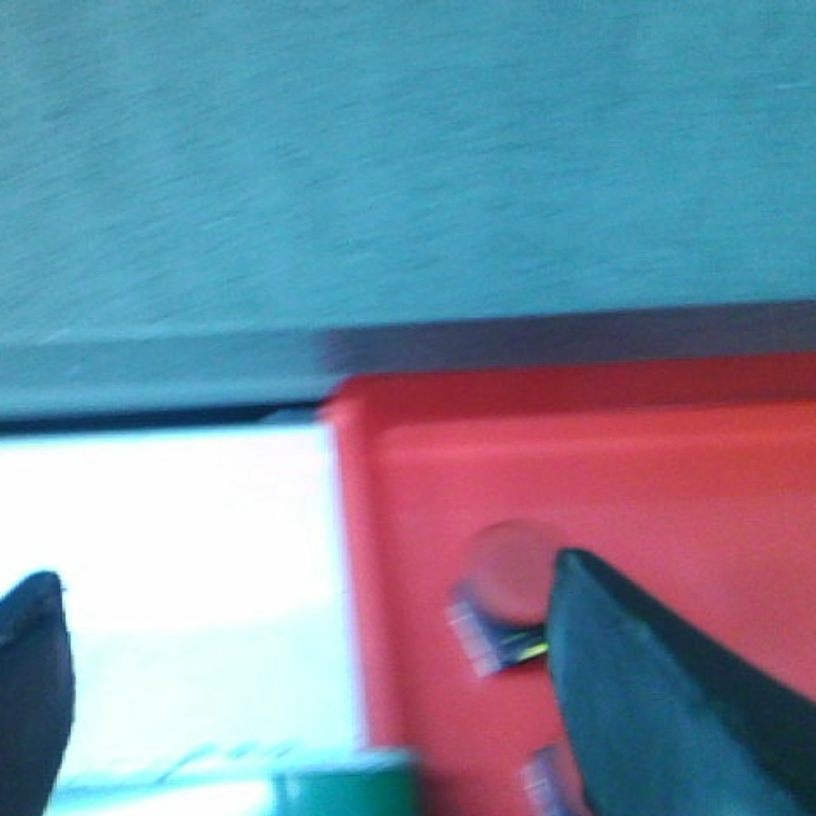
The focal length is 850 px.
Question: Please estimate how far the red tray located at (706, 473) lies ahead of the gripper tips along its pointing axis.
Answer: ~265 mm

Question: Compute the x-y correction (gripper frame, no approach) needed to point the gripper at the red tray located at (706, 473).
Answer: right: 185 mm; down: 104 mm

